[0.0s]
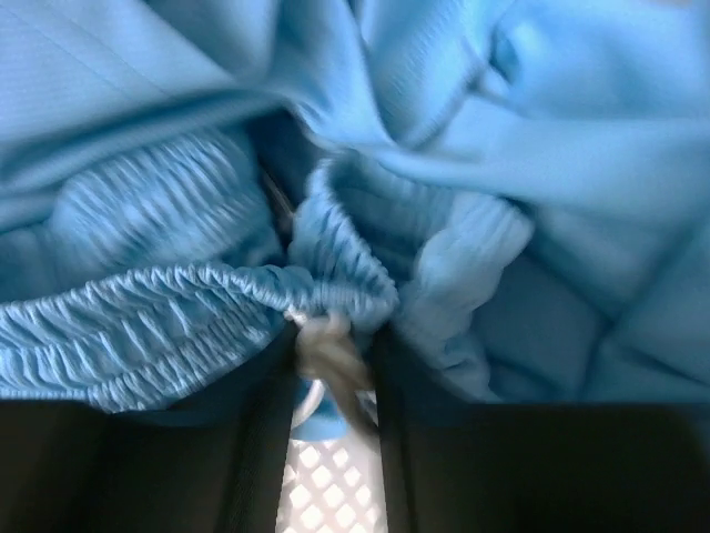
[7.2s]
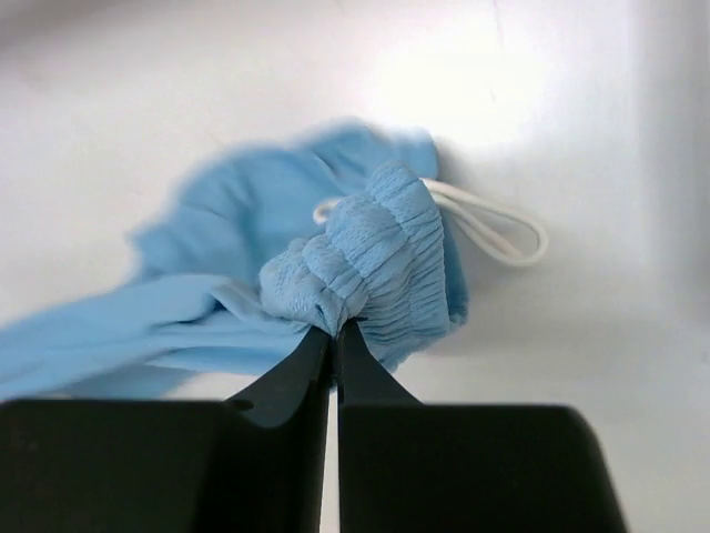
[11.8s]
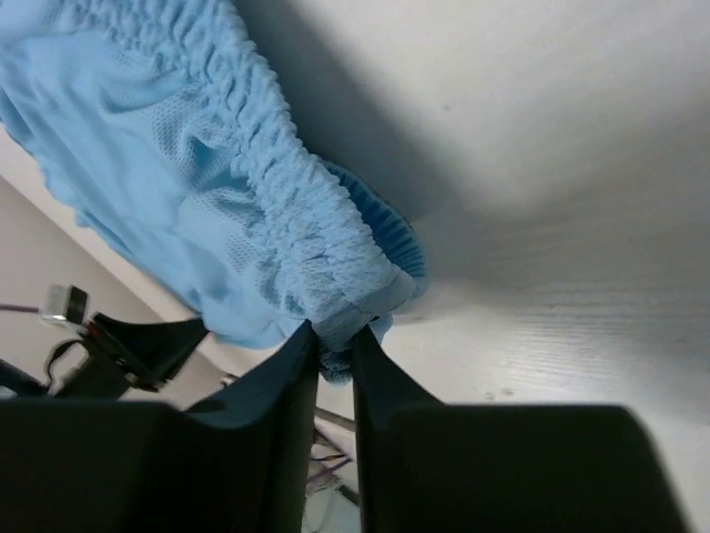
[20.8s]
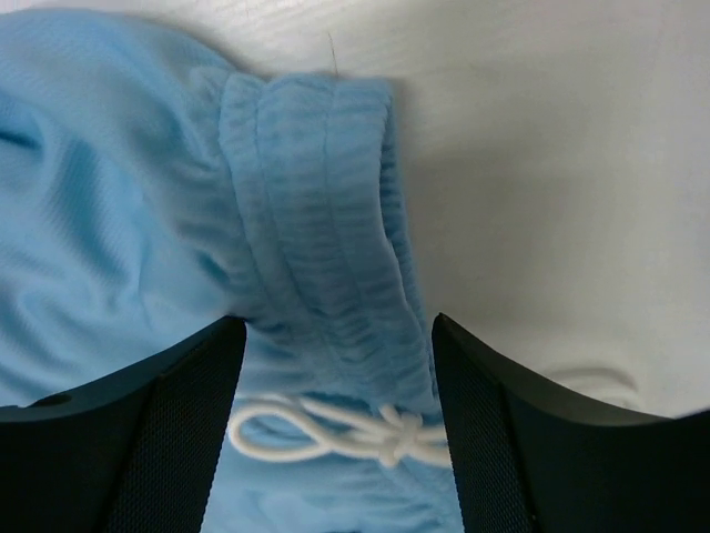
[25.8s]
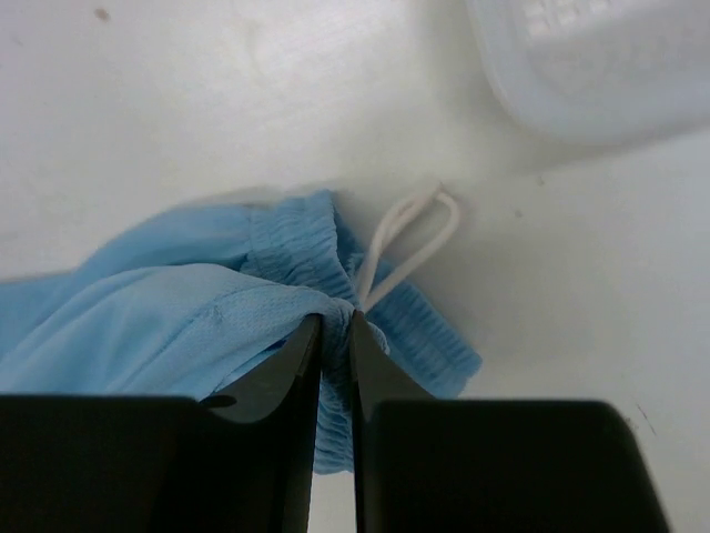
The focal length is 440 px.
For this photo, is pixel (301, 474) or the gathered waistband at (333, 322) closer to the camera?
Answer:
Pixel (301, 474)
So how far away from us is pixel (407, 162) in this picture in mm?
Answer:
~258 mm
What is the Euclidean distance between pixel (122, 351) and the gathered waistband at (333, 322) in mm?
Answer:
~106 mm
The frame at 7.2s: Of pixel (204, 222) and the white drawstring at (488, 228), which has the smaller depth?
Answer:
The white drawstring at (488, 228)
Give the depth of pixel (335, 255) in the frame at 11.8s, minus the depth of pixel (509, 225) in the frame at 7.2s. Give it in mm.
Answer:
-232 mm
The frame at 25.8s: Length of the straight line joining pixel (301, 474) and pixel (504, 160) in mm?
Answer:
~218 mm
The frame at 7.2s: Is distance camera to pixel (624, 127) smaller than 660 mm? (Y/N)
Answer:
Y
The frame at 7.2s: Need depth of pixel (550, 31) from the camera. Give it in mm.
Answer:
~328 mm
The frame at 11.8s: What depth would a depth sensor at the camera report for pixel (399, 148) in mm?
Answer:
~123 mm
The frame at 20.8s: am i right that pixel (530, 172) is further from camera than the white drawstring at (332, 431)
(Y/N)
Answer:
N
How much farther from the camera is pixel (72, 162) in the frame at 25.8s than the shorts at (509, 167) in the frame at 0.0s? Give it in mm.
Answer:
144 mm
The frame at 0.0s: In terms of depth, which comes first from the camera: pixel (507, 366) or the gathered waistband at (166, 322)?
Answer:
The gathered waistband at (166, 322)
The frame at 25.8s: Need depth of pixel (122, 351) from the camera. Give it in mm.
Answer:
~193 mm
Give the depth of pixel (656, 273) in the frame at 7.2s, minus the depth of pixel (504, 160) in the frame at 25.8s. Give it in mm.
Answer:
76 mm
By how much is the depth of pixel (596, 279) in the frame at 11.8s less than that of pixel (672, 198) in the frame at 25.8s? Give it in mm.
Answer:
139 mm
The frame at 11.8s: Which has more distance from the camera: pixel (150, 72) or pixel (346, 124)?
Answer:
Pixel (150, 72)
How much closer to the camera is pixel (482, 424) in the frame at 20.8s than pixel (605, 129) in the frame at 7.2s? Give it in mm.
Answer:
235 mm
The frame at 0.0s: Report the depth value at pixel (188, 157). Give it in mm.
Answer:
~132 mm
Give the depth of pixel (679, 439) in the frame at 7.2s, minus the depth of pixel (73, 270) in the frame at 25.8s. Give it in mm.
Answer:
50 mm
